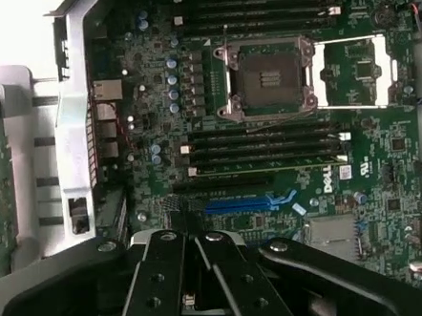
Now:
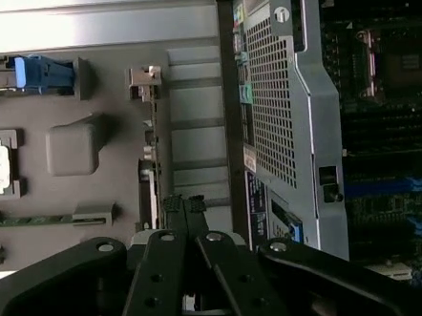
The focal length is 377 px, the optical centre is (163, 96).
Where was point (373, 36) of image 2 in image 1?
[230, 53]
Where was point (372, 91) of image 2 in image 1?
[230, 108]
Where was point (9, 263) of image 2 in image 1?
out of view
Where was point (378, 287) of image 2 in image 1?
on the gripper
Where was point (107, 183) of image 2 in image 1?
out of view
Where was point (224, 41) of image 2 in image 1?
hidden
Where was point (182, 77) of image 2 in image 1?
[45, 94]
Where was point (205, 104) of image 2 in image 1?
hidden
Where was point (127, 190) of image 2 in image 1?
out of view
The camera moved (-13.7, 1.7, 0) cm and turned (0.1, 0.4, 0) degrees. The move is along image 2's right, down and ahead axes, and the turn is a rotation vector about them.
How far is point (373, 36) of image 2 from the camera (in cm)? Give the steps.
In image 1: (230, 53)
Lens distortion: small
Without the rotation = (230, 53) rotated by (-0.1, -0.4, 0) degrees = (227, 54)
Parallax in x = 227 - 373 = -146 px
Pixels from centre = 227 - 163 = 64 px
Depth = (focal length × move right - pixels from centre × move ahead) / parallax = (377 × (-13.7) - 64 × 0) / (-146) = (-5164.9 - 0) / (-146) = -5164.9 / (-146) = 35.4 cm
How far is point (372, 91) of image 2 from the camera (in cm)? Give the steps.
In image 1: (230, 108)
Lens distortion: small
Without the rotation = (230, 108) rotated by (-0.1, -0.4, 0) degrees = (227, 109)
Parallax in x = 227 - 372 = -145 px
Pixels from centre = 227 - 163 = 64 px
Depth = (focal length × move right - pixels from centre × move ahead) / parallax = (377 × (-13.7) - 64 × 0) / (-145) = (-5164.9 - 0) / (-145) = -5164.9 / (-145) = 35.6 cm
